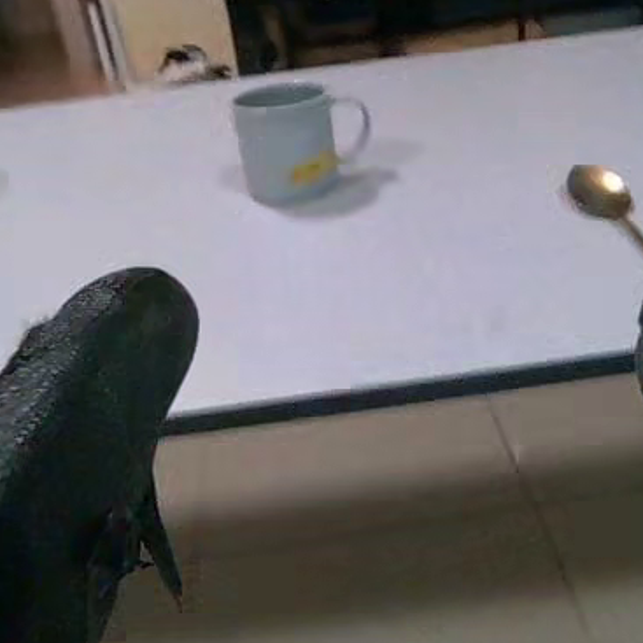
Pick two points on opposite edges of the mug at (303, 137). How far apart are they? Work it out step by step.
Real size ≈ 9.6 cm
Edge pixels: (295, 82), (313, 196)
Size in pixels = √((313 - 295)² + (196 - 82)²) = 115 px
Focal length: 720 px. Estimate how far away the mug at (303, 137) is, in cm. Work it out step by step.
Distance from the camera = focal length · real size / size in pixels = 720 · 9.6 / 115 = 60.1 cm
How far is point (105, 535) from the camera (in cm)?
6.8
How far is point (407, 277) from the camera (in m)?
0.462
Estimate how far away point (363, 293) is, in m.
0.450
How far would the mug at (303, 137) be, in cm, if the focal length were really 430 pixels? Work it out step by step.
Distance from the camera = focal length · real size / size in pixels = 430 · 9.6 / 115 = 35.9 cm
